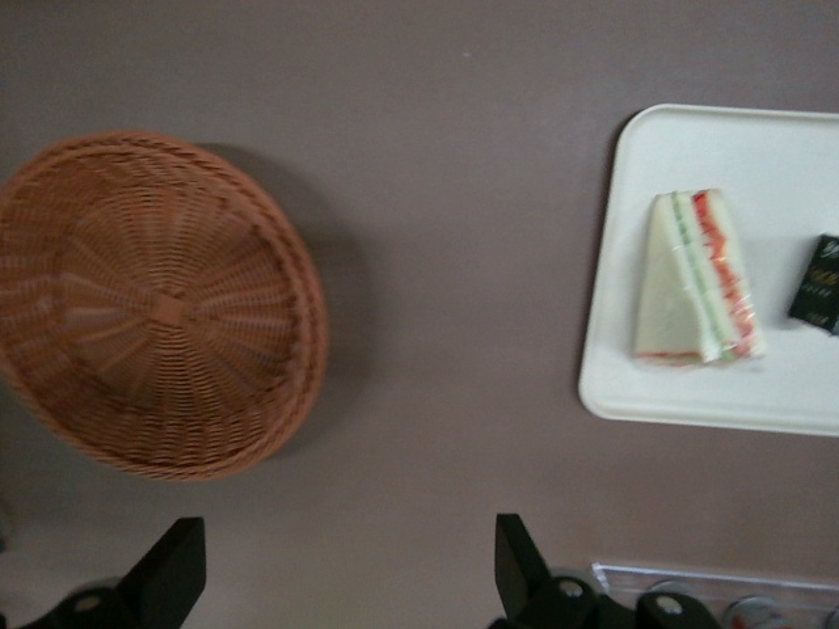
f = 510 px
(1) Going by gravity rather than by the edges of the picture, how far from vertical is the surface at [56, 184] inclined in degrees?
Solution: 33
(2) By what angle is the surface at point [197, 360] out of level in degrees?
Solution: 4
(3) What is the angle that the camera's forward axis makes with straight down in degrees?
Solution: 15
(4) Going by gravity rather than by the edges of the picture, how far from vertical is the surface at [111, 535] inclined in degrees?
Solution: 90
